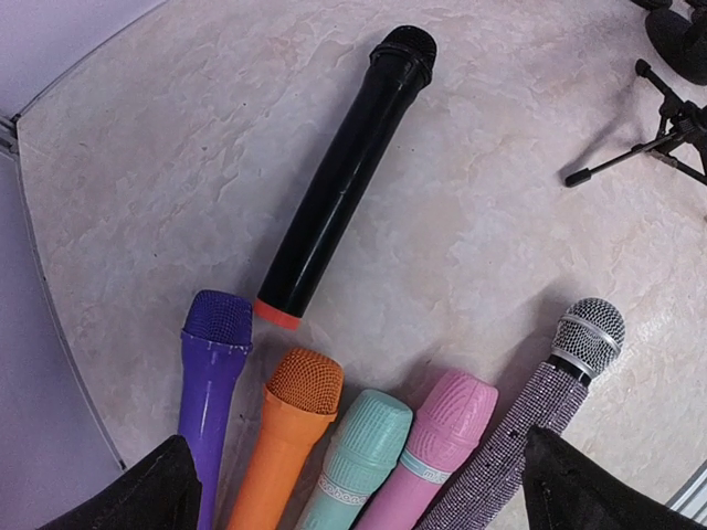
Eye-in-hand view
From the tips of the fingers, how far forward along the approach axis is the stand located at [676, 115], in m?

It's 0.185 meters.

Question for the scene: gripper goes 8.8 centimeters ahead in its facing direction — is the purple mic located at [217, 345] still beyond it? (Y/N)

Y

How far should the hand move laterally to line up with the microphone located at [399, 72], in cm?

Something like 3.1 centimeters right.

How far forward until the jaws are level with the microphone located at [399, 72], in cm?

Something like 22.4 centimeters.

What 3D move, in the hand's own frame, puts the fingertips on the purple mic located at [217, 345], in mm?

Shift 84 millimeters left, 54 millimeters down and 117 millimeters forward.

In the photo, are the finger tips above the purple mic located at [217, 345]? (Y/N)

N.

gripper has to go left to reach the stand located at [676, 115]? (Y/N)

N

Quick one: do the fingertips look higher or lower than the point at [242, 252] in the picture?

The fingertips are lower in the picture.

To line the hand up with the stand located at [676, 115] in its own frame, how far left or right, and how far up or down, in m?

The sideways and vertical offset from the gripper's axis to the stand located at [676, 115] is 0.254 meters right and 0.098 meters up.

